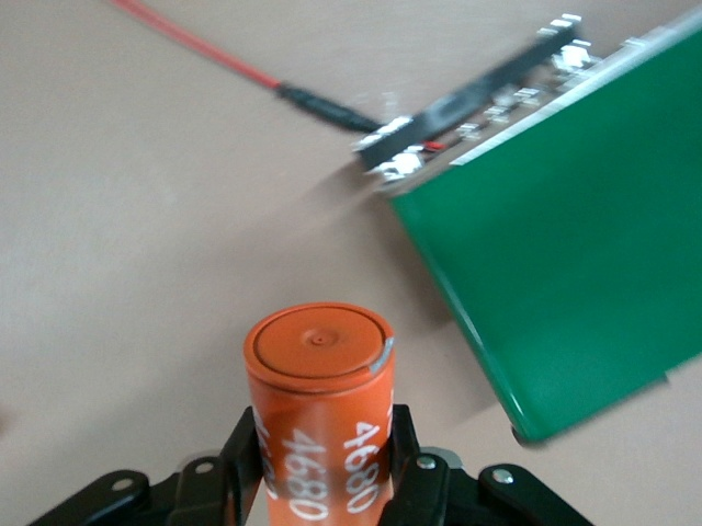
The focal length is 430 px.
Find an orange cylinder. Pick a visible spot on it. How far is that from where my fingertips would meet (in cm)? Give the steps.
Where the fingertips would meet: at (327, 428), depth ≈ 16.4 cm
Orange cylinder: at (320, 358), depth ≈ 12.2 cm
Ahead = object depth - fingertip depth = 12.2 - 16.4 = -4.2 cm
Right of the fingertips ≈ 0.1 cm
Down from the fingertips ≈ -3.6 cm
Distance = sqrt(ahead^2 + right^2 + down^2) = sqrt((-4.2)^2 + 0.1^2 + (-3.6)^2) = 5.5 cm
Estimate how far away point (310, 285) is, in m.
0.259
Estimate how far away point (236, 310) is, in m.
0.259
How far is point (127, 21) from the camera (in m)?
0.213
